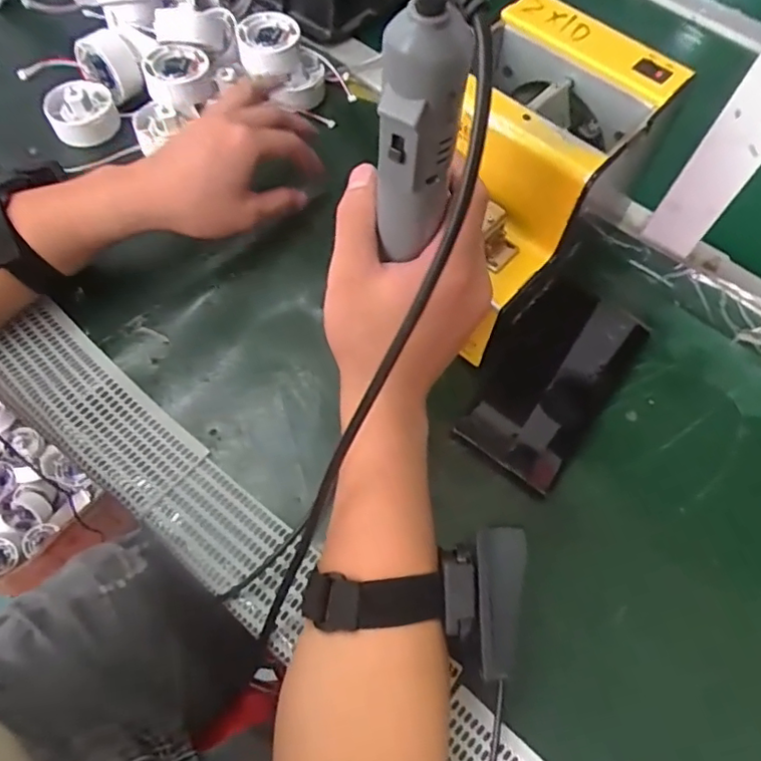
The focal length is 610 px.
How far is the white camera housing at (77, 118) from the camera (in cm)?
53.3
